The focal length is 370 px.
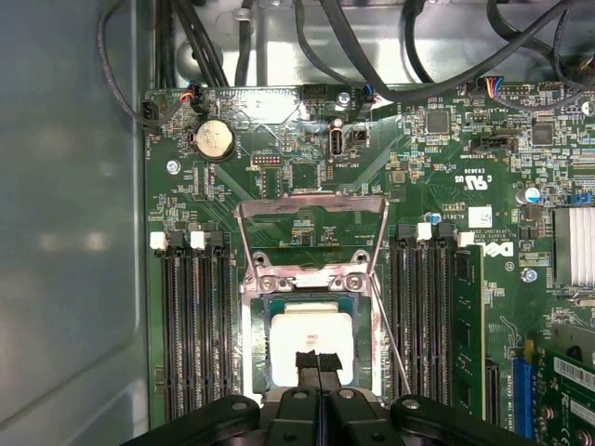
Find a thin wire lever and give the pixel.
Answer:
(390,335)

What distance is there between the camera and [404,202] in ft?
0.67

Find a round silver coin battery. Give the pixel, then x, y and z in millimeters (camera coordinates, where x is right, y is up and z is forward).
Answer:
[212, 139], at (-46, 48, 199)

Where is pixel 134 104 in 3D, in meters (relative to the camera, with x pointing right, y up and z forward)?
(-0.088, 0.067, 0.197)

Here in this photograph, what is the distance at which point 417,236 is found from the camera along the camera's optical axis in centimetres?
19.0

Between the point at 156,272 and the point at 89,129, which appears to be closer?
the point at 89,129

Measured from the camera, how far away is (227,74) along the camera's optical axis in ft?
0.72

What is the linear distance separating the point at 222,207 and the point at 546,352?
0.18 meters

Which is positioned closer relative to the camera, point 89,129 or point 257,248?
point 89,129

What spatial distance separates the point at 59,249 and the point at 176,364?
0.10 metres

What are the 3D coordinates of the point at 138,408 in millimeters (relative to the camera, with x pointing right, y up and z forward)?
(-88, -100, 201)

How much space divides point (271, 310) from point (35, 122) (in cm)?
13.3

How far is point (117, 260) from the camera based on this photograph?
0.587ft

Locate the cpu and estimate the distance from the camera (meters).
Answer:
(311,327), 0.196 meters

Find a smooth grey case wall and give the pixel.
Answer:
(65,242)

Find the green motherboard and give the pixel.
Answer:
[187,195]

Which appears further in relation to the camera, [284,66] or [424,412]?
[284,66]

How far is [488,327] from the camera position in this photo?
205 mm

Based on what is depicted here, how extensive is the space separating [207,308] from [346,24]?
0.15 m

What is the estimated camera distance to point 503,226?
0.20 meters

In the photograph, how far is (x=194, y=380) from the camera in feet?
0.67

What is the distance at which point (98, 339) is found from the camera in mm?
160
